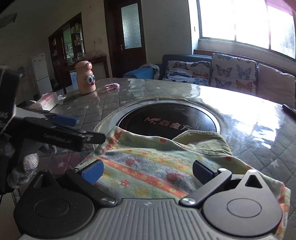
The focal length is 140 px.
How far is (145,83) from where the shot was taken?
0.603 metres

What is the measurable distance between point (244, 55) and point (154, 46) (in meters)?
1.546

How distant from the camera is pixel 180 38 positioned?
1.646 m

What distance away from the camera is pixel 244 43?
1614 mm

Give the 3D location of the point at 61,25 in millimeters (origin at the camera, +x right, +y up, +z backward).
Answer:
(-2481, 2955, -2498)

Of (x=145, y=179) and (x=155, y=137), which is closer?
(x=145, y=179)

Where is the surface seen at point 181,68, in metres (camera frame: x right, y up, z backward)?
(0.446, 0.782, -1.648)

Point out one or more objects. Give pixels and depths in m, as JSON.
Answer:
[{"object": "black disc", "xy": [166, 112], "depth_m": 0.358}, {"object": "cloth", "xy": [148, 166], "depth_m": 0.180}]

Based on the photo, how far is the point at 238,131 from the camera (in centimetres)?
25.7

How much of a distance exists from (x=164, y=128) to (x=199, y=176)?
0.626 feet

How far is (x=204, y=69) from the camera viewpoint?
4.982ft

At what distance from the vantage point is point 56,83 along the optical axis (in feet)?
12.563

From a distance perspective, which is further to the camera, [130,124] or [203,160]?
[130,124]

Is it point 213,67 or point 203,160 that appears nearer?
point 203,160

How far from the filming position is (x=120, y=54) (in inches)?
99.44

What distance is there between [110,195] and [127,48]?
289.5 centimetres

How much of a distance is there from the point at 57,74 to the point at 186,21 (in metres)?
4.263

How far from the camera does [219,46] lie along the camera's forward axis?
183.2 cm
